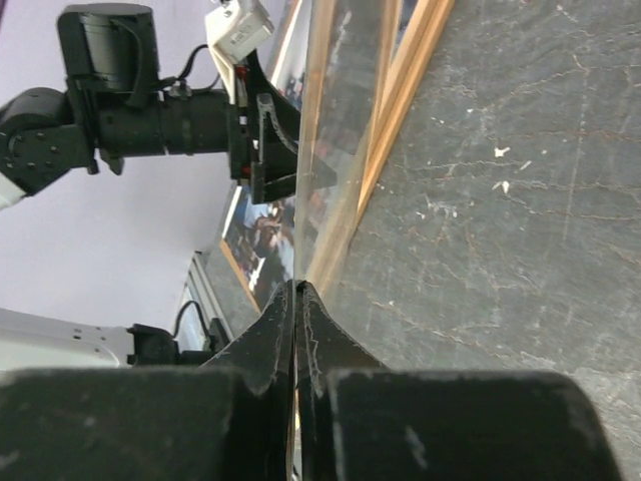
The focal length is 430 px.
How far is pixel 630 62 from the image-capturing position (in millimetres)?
235

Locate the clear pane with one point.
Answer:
(334, 130)

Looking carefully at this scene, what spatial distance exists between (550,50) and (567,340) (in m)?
0.176

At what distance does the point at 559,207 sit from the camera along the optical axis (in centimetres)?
25.3

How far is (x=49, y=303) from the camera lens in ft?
2.573

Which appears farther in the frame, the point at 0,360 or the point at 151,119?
the point at 0,360

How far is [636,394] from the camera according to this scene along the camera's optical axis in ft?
0.683

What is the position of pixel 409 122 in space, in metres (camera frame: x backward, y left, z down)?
(-0.375, -0.076, -0.101)

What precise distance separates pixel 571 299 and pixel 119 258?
2.522ft

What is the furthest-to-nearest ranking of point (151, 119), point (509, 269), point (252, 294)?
point (252, 294) → point (151, 119) → point (509, 269)

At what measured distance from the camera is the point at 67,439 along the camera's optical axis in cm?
3.0

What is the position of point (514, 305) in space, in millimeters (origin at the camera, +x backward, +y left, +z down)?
(-267, -117, 39)

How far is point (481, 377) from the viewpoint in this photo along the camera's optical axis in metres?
0.034

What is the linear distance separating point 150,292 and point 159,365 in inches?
14.23

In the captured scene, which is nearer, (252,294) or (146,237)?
(252,294)

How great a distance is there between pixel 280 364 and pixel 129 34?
0.319 m

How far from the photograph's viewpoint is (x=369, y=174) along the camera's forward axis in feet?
1.315

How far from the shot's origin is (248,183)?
0.396 m
